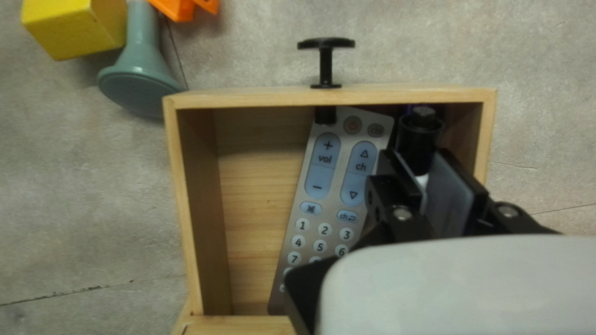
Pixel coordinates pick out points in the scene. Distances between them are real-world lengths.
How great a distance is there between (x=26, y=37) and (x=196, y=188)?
16.5cm

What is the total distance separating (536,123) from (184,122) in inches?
9.13

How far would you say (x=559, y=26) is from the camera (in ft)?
0.690

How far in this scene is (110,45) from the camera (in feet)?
0.641

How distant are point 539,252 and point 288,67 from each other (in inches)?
7.19

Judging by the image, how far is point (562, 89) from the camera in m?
0.223

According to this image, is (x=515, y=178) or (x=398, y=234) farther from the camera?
(x=515, y=178)

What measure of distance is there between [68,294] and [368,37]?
334 millimetres

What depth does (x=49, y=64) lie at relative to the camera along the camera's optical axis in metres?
0.232

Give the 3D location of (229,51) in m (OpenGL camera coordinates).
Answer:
(-0.044, 0.079, -0.224)

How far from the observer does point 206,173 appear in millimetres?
209

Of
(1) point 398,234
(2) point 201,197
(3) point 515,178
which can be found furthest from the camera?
(3) point 515,178

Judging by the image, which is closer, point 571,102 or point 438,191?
point 438,191

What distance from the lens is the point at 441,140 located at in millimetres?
205

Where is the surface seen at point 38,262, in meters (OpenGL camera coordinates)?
(-0.226, -0.081, -0.292)

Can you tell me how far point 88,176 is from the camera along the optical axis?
0.261 meters

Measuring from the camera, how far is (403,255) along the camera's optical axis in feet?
0.261

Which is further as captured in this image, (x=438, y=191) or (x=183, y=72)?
(x=183, y=72)

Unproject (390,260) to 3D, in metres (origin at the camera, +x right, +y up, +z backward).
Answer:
(0.022, -0.021, -0.078)

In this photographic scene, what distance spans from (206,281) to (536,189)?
0.798ft

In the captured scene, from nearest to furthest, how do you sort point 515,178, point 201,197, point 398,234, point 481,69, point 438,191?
point 398,234
point 438,191
point 201,197
point 481,69
point 515,178

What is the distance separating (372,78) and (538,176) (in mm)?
144

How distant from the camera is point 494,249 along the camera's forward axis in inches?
3.14
